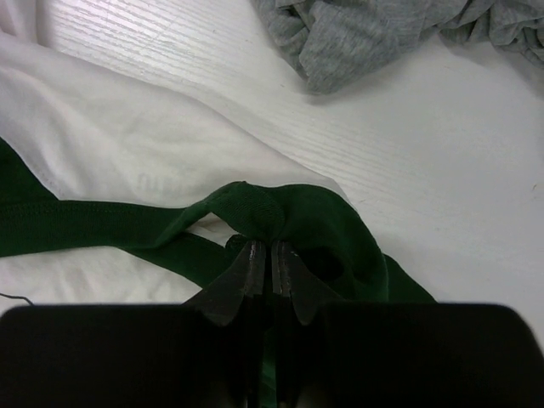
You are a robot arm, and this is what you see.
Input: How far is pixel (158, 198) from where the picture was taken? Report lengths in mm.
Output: Pixel (158, 198) sits about 186 millimeters away.
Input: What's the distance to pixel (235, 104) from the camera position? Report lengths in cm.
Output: Estimated at 20 centimeters.
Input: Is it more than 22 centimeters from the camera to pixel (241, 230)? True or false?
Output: False.
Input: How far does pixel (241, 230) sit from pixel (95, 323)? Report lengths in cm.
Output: I get 14 centimeters.
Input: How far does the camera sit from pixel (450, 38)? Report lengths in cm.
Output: 21 centimeters.
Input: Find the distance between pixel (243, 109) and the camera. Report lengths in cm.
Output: That's 20 centimeters.
